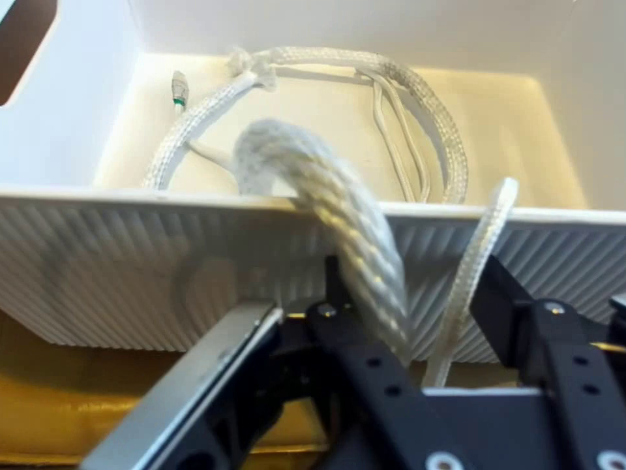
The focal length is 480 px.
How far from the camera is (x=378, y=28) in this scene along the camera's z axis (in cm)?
40.7

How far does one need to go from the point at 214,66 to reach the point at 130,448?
0.396m

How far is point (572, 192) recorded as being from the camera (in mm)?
374

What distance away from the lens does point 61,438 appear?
25.8cm

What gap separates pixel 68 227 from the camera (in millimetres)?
160

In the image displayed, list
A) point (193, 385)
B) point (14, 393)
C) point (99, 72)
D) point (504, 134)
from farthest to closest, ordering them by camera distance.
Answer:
point (504, 134) > point (99, 72) > point (14, 393) > point (193, 385)

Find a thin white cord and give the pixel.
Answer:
[467, 281]

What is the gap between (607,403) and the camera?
0.260 ft

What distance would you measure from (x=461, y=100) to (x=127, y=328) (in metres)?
0.331

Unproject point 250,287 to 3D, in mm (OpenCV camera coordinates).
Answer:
(-25, 21, 190)

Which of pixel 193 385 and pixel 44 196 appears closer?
pixel 193 385

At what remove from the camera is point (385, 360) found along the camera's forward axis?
0.095m

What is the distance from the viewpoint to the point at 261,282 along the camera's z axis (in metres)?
0.186

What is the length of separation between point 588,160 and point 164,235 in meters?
0.350

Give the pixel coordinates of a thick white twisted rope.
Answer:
(347, 215)

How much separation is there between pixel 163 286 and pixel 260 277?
42 millimetres

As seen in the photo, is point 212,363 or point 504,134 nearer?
point 212,363

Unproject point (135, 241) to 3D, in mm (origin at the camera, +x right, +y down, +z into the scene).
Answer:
(-60, 2, 166)

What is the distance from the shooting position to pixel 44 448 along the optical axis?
0.255 meters
